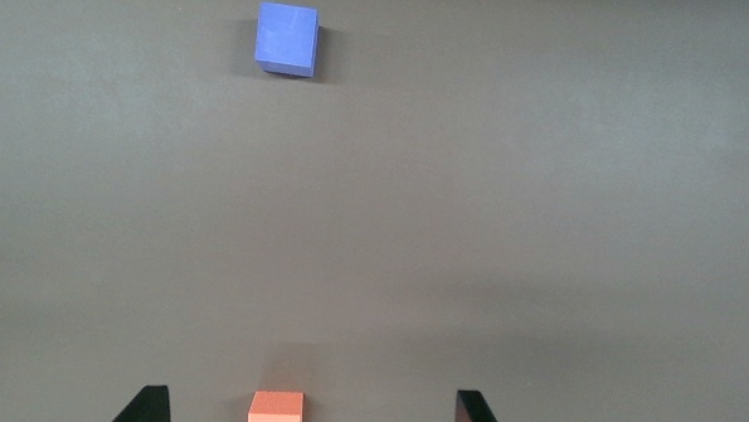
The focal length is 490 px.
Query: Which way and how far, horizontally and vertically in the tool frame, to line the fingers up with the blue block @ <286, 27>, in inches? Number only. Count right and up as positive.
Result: (-2.0, 8.7)
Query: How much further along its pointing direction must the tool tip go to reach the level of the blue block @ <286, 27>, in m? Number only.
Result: 0.369
